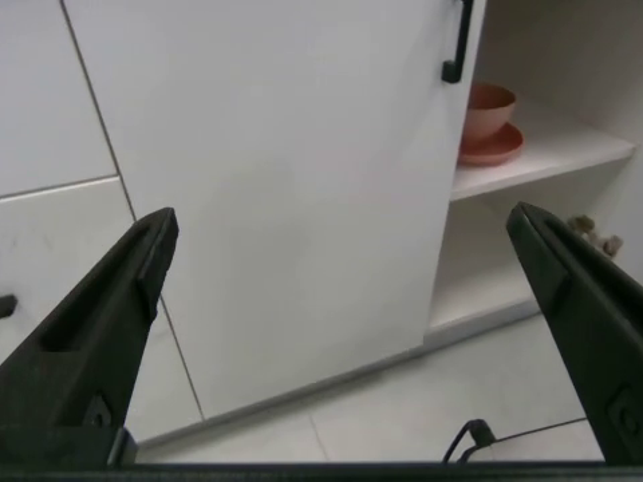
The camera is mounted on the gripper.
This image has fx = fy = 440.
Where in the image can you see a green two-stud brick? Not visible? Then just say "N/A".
N/A
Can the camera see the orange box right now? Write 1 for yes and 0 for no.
0
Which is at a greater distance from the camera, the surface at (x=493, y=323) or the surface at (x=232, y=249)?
The surface at (x=493, y=323)
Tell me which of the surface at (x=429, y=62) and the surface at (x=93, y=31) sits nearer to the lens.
The surface at (x=93, y=31)
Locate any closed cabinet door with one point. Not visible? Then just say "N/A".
(x=276, y=200)
